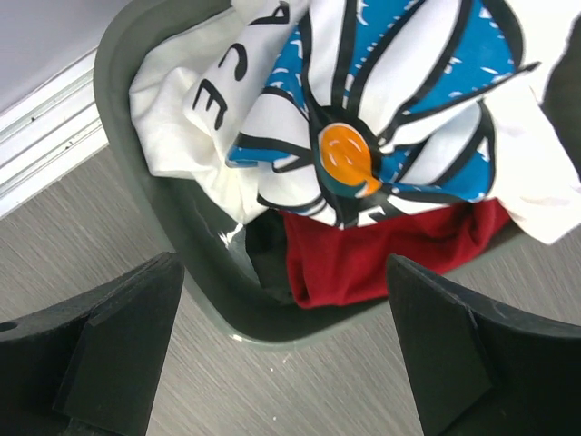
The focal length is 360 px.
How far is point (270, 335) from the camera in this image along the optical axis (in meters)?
0.269

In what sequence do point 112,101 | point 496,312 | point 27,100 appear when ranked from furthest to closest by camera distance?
point 27,100, point 112,101, point 496,312

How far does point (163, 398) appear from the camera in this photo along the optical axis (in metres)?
0.326

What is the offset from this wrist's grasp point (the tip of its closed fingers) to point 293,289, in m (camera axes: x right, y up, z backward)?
(0.005, -0.028, -0.091)

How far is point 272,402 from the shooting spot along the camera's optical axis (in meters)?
0.347

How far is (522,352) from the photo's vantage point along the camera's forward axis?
64 mm

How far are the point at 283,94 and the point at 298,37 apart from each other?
0.096ft

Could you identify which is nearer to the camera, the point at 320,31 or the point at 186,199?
the point at 320,31

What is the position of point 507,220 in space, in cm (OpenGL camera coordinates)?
(17.9, 0.0, -29.3)

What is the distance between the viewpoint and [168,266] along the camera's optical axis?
0.133 meters

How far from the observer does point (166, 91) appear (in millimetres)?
230

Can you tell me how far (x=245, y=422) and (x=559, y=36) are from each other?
391 millimetres

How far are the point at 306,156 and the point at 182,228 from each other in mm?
131

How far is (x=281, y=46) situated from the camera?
0.197m

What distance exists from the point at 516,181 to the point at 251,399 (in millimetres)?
293

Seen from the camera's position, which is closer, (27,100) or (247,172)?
(247,172)

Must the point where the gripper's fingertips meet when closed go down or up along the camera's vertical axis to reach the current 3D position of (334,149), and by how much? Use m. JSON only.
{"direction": "up", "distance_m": 0.056}

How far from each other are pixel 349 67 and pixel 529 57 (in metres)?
0.105

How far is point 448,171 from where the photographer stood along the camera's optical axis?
195mm

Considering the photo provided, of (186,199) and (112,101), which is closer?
(112,101)

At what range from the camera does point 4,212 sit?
0.274 meters

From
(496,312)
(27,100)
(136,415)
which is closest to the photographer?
(496,312)

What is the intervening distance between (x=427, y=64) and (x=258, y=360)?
281mm

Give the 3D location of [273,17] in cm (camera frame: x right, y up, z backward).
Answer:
(-1.0, 11.3, -19.8)

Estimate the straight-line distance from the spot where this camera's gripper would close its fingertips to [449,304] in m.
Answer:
0.072

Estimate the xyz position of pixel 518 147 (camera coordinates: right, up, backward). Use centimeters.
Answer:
(13.2, 4.2, -20.4)

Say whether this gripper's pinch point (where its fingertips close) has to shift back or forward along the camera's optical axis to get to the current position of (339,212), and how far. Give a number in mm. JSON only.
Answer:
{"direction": "forward", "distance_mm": 57}
